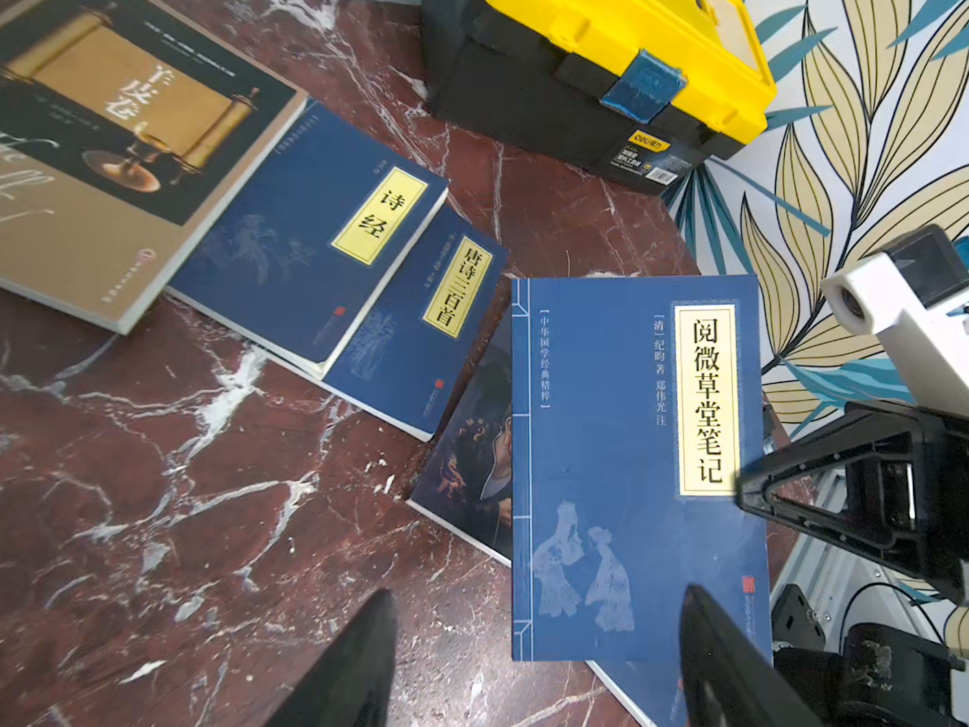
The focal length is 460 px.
[request] Which direction, left or right from the camera's perspective, does the navy book @ (398, 366) travel if someone pushes it directly toward the blue book @ (636, 403)?
[reply] right
[request] Is it true that the blue book @ (636, 403) is anywhere but the right half of the image?
[reply] no
[request] If the gripper moved a little to the left in this view, would it get closer to the navy book @ (398, 366)?
[reply] yes
